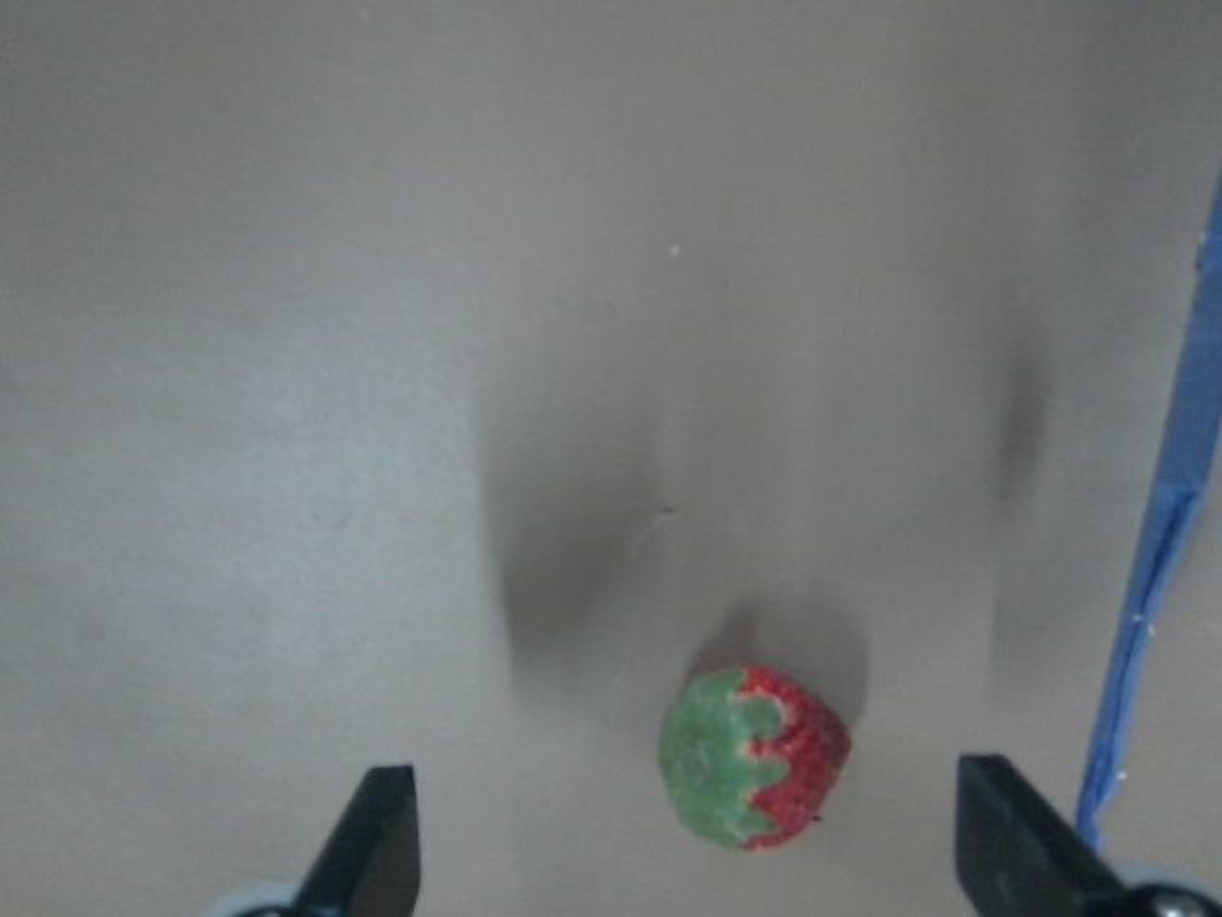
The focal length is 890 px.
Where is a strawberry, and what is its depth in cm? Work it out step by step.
Location: (753, 753)
Edges: (705, 837), (786, 677)
Span in the image = √((786 - 705)² + (837 - 677)²) = 179 px
True span ≈ 3.4 cm
Depth = focal length × true span / span in the image = 890 × 3.4 / 179 = 16.9 cm
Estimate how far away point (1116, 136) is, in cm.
14.4
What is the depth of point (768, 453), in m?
0.159
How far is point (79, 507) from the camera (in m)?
0.161
